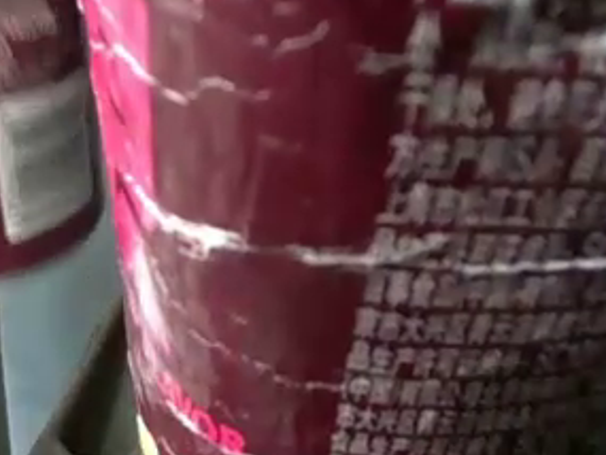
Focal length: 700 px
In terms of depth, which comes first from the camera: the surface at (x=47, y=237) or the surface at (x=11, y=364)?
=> The surface at (x=47, y=237)
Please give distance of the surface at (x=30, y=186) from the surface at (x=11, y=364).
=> 9 cm
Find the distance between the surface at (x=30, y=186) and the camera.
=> 15 cm
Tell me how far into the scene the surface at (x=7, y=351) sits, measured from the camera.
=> 22 cm
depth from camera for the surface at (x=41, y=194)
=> 15 cm
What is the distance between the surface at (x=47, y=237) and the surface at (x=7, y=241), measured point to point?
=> 1 cm
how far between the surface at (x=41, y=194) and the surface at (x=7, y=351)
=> 9 cm
